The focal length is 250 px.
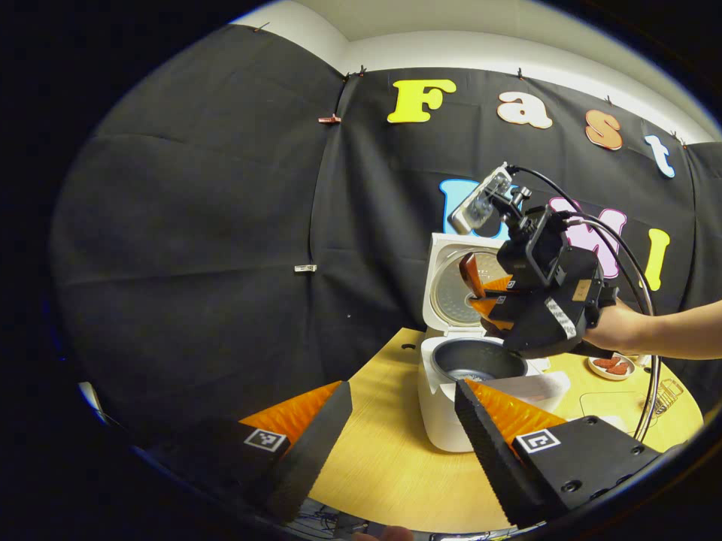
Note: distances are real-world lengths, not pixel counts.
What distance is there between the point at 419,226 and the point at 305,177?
0.507 meters

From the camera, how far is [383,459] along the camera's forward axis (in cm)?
29.6

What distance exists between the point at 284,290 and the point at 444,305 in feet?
2.003

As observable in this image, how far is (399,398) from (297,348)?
0.595 meters

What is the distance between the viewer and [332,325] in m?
1.044

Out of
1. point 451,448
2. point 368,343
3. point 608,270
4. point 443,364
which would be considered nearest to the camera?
point 451,448

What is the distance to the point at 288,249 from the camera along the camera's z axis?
2.901 ft

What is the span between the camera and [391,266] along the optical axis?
3.069 feet

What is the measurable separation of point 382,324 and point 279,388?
55.9 centimetres

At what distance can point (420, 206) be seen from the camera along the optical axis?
869 millimetres

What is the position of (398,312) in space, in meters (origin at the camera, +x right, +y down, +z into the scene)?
(0.156, 0.202, 0.980)

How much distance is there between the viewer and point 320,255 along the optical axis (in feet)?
3.270

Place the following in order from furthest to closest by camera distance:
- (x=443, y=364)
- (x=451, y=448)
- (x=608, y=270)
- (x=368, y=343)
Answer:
(x=368, y=343) → (x=608, y=270) → (x=443, y=364) → (x=451, y=448)

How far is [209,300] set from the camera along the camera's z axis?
616mm

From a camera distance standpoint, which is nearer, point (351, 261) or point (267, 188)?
point (267, 188)

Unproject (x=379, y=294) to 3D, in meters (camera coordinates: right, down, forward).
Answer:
(0.075, 0.114, 0.984)

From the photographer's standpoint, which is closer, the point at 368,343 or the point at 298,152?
the point at 298,152

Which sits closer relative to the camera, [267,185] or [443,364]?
[443,364]

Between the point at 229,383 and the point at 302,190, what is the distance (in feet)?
2.802

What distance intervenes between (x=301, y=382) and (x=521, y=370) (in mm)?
925

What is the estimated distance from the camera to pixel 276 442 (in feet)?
0.212

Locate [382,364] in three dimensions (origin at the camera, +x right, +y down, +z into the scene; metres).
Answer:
(0.056, 0.314, 0.660)

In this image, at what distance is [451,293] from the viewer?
0.502 metres
